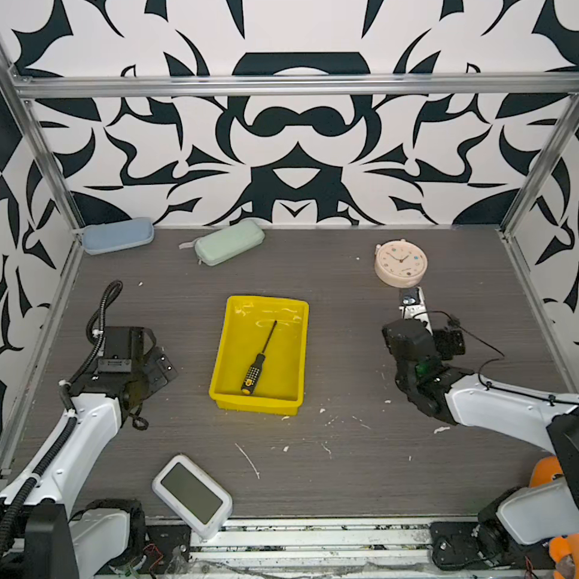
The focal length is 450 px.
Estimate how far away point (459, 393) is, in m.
0.629
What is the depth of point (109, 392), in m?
0.592
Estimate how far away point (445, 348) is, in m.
0.805
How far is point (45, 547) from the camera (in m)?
0.405
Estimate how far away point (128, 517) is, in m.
0.652
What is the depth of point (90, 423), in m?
0.545
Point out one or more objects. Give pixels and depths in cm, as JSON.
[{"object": "green pencil case", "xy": [216, 247], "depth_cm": 116.7}, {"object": "blue pencil case", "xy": [101, 238], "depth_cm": 118.8}, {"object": "pink round clock", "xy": [399, 263], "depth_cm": 112.3}, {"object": "white digital display device", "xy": [185, 491], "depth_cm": 77.2}]
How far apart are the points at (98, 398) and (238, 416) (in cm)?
37.3
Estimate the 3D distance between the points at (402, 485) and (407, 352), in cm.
29.6
